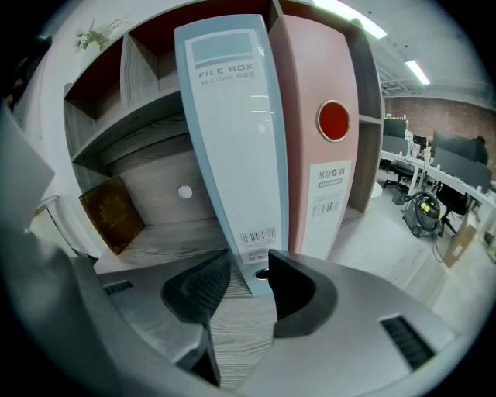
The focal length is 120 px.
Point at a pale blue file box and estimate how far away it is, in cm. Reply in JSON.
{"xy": [233, 173], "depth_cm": 7.4}
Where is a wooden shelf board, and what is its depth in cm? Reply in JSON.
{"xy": [166, 104], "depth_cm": 15.8}
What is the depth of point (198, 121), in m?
0.06
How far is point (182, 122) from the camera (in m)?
0.24
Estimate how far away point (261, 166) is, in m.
0.07
